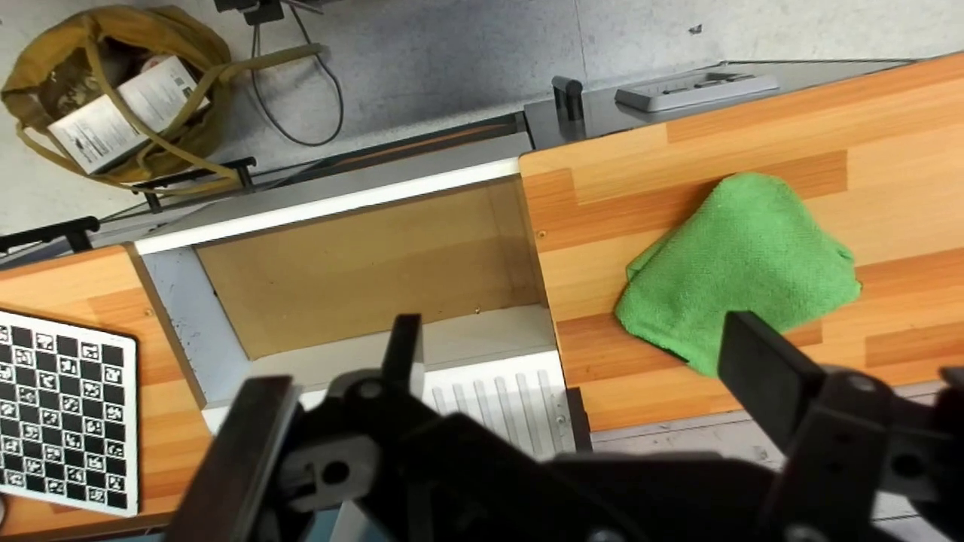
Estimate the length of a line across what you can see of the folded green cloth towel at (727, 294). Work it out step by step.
Actual size ≈ 13.6 cm
Edges: (665, 350), (812, 219)
Apparent size = √((812 − 665)² + (350 − 219)²) = 197 px
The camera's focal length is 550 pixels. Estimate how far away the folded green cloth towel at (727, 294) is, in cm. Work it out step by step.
Distance from the camera = focal length × actual size / apparent size = 550 × 13.6 / 197 = 38.0 cm
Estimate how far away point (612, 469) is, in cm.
8.8
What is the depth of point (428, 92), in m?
0.94
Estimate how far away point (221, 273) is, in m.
0.55
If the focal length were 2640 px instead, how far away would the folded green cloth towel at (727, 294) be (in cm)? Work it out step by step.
Distance from the camera = focal length × actual size / apparent size = 2640 × 13.6 / 197 = 182.3 cm
